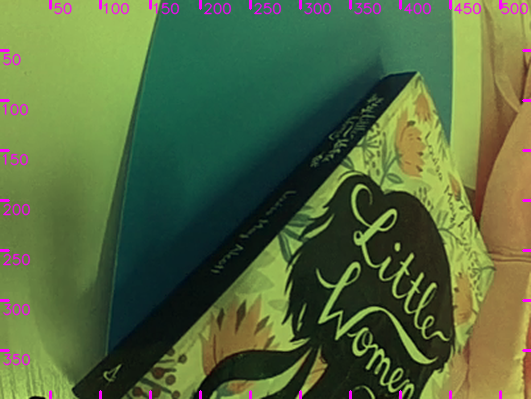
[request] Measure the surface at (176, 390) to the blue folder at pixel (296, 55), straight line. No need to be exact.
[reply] 13 cm.
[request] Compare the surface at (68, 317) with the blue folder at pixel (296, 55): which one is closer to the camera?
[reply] The surface at (68, 317).
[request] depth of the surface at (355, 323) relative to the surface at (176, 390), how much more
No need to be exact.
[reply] 5 cm.
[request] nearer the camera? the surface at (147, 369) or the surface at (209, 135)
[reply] The surface at (147, 369).
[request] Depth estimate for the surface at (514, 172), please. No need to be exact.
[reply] 28 cm.
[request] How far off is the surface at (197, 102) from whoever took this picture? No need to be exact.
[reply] 14 cm.
